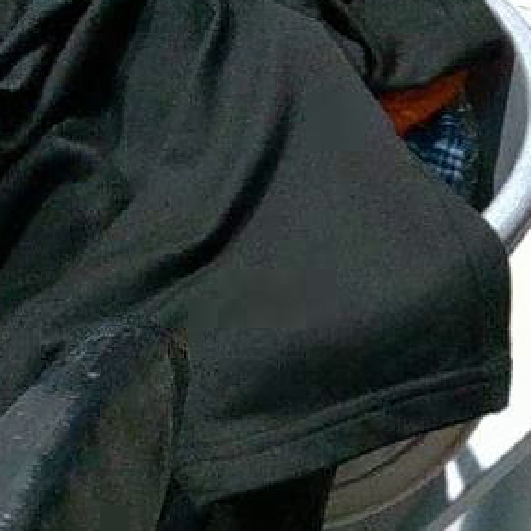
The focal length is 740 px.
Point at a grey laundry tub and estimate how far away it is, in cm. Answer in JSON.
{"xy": [515, 89], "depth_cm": 33.5}
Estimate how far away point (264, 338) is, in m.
0.23
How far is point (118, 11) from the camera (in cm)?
29.4
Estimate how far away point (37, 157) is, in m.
0.26
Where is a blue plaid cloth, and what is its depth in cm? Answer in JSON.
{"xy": [445, 141], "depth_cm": 34.9}
